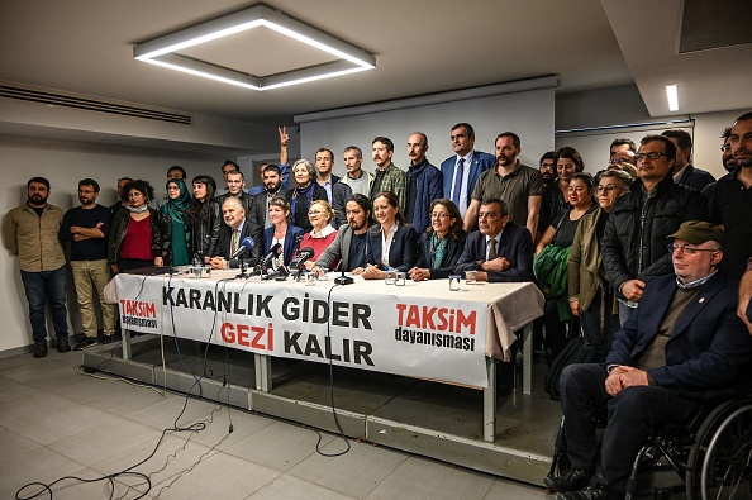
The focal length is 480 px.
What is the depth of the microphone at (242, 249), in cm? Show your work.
Edge pixels: (252, 237), (236, 259)
True size across the view: about 20.6 cm
Size in pixels = sqrt((252 - 236)^2 + (259 - 237)^2) = 27 px
Distance = focal length * true size / size in pixels = 480 * 20.6 / 27 = 366.2 cm
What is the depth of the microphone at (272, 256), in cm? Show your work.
Edge pixels: (280, 243), (263, 267)
True size across the view: about 23.6 cm
Size in pixels = sqrt((280 - 263)^2 + (267 - 243)^2) = 29 px
Distance = focal length * true size / size in pixels = 480 * 23.6 / 29 = 390.6 cm
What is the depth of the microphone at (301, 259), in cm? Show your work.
Edge pixels: (291, 268), (312, 248)
True size across the view: about 21.0 cm
Size in pixels = sqrt((312 - 291)^2 + (268 - 248)^2) = 29 px
Distance = focal length * true size / size in pixels = 480 * 21.0 / 29 = 347.6 cm
